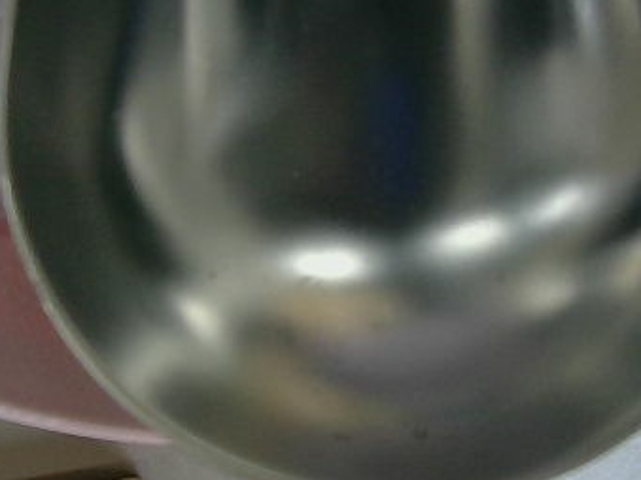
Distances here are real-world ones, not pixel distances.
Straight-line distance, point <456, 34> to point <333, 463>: 5.9 cm.
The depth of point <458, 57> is 11.9 cm.
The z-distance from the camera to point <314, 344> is 10.8 cm.
